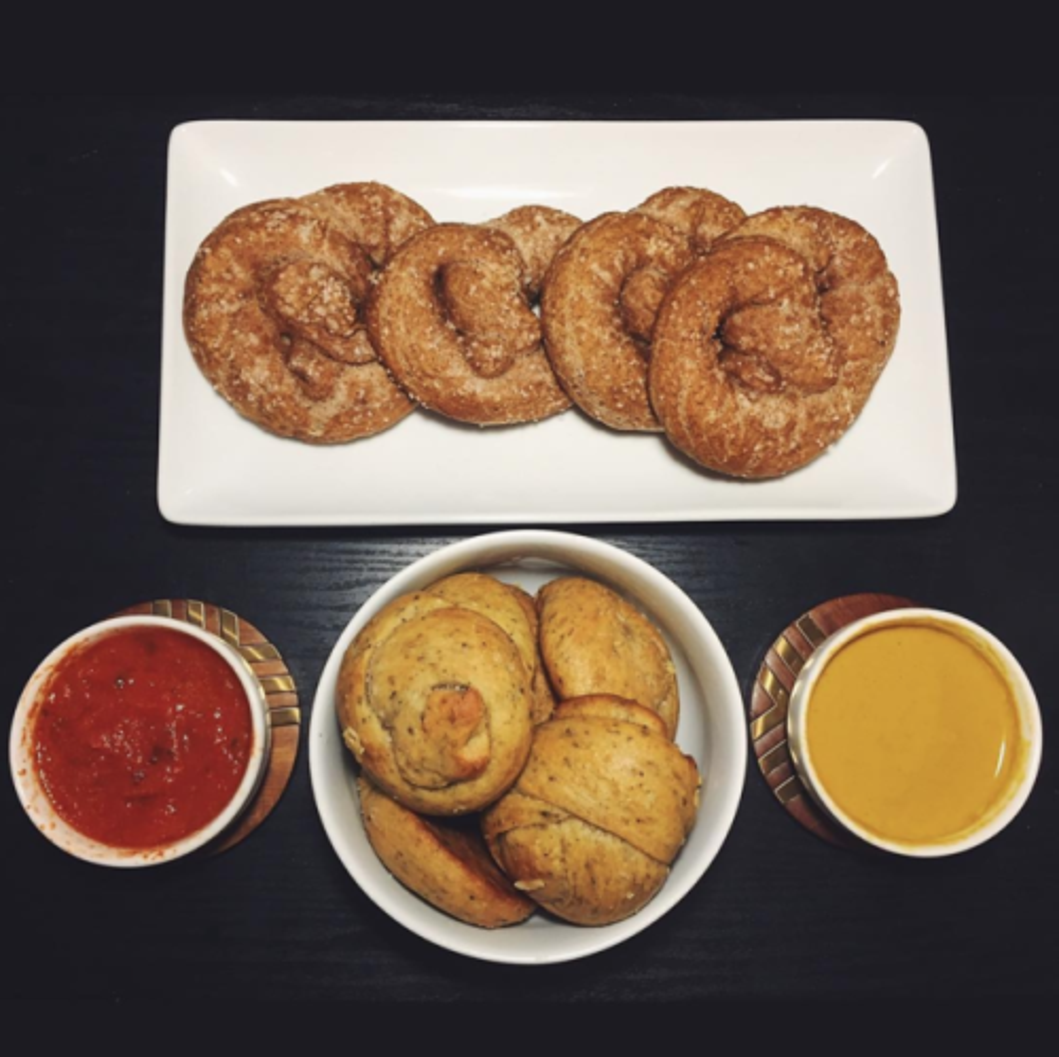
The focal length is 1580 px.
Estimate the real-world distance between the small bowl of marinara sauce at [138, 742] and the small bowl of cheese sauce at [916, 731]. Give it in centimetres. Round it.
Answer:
29 centimetres
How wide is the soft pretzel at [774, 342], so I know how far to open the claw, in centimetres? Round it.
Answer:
11 centimetres
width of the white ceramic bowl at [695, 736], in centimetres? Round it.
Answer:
15 centimetres
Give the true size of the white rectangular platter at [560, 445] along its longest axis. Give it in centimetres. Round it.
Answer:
31 centimetres
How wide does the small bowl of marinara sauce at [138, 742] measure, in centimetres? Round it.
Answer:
10 centimetres
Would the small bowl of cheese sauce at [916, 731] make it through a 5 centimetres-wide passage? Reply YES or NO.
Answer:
NO
